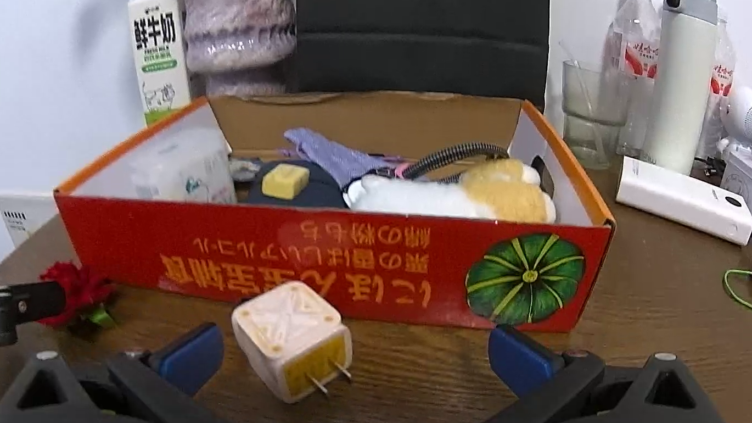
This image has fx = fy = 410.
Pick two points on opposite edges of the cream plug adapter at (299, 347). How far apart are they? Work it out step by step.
Real size: about 5.5 cm
Edge pixels: (267, 291), (324, 391)
Apparent size = sqrt((324 - 267)^2 + (391 - 291)^2) = 115 px
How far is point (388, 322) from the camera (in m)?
0.218
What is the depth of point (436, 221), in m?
0.175
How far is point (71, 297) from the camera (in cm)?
19.9
